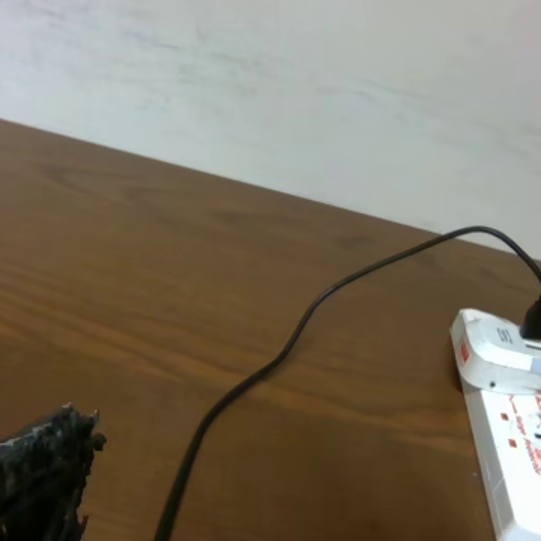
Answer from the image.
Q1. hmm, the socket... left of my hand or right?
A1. right

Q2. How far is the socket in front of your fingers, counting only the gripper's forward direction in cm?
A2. about 16.1 cm

